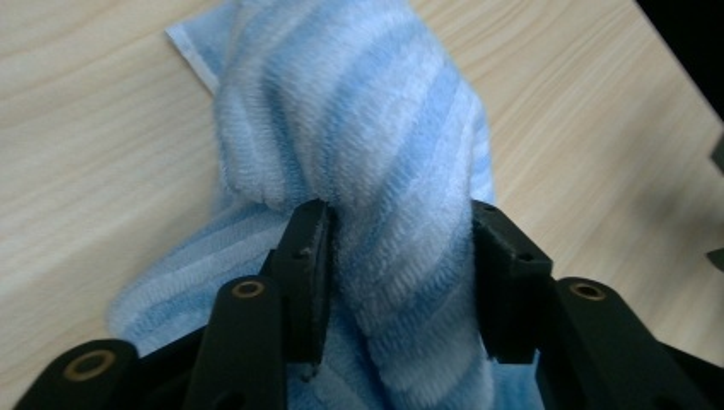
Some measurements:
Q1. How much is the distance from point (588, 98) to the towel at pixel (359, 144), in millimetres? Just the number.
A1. 231

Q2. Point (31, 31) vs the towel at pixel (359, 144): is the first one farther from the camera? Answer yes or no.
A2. yes

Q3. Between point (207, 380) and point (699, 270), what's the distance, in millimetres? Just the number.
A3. 322

